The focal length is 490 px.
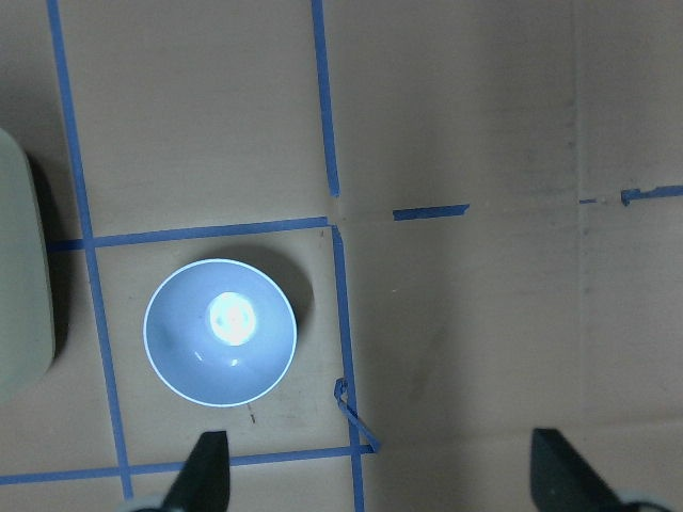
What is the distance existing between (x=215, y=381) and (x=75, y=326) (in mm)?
154

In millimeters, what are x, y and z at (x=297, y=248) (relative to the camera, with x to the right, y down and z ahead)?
(-48, -7, 484)

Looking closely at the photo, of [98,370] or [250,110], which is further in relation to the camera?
[98,370]

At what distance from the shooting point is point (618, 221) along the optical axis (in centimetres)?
48.3

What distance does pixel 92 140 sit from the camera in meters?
0.46

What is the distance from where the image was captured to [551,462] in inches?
5.16

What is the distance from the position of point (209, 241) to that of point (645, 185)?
0.43 m

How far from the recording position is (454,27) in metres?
0.46

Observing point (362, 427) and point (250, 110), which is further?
point (362, 427)

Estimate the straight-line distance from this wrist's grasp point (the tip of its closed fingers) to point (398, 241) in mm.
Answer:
333

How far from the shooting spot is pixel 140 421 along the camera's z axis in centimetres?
50.6

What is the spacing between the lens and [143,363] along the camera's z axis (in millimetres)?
498

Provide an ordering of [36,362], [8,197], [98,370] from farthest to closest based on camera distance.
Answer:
[98,370] → [36,362] → [8,197]

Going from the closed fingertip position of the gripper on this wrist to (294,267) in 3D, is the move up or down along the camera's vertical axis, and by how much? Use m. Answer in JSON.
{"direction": "up", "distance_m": 0.047}

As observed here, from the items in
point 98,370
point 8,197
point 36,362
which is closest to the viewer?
point 8,197

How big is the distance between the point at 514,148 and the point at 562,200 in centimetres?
6.9

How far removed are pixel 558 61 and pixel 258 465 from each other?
0.50m

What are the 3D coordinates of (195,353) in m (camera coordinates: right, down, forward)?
(-0.146, 0.096, 0.480)

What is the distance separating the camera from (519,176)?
476mm

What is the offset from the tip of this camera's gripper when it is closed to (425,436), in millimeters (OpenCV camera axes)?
(70, 130, 351)

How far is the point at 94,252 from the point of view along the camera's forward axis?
0.48 metres

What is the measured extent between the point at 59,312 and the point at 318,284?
0.845 feet

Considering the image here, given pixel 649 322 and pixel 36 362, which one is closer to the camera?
pixel 36 362

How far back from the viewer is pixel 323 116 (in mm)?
465

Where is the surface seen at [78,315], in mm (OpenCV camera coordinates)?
(-265, 59, 488)

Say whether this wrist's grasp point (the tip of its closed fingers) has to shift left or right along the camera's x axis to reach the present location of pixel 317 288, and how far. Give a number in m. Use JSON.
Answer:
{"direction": "left", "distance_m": 0.040}

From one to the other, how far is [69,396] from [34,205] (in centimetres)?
19.7
